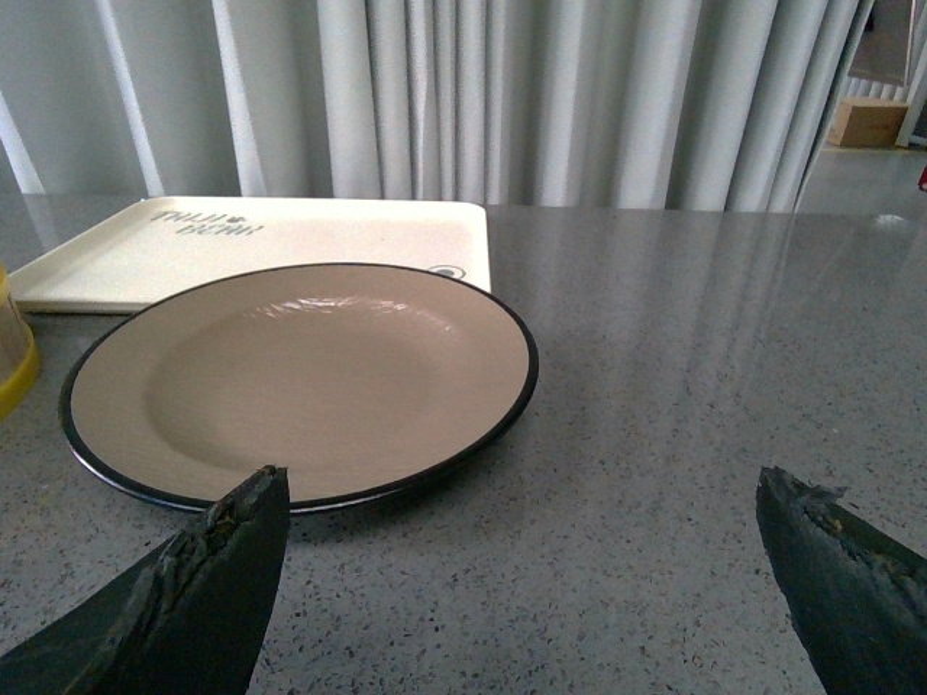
The plate at (358, 377) appears at a camera distance of 33.4 cm.
I need to move sideways to line up with the plate at (358, 377), and the move is 7.0 cm to the left.
